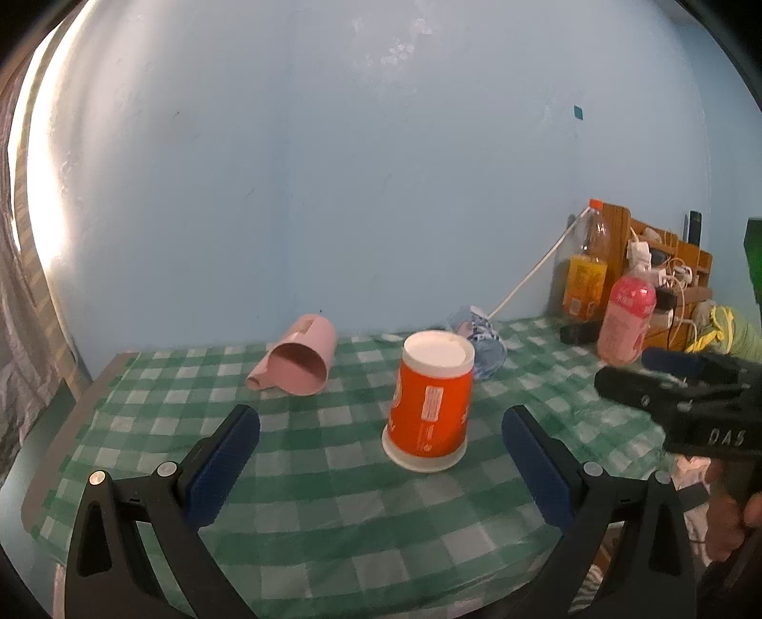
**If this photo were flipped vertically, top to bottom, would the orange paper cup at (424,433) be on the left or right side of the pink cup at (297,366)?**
right

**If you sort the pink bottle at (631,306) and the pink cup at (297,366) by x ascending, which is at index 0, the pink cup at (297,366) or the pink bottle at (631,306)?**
the pink cup

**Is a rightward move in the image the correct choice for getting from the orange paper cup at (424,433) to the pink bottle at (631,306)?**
yes

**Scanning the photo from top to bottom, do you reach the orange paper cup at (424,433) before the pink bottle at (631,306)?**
no

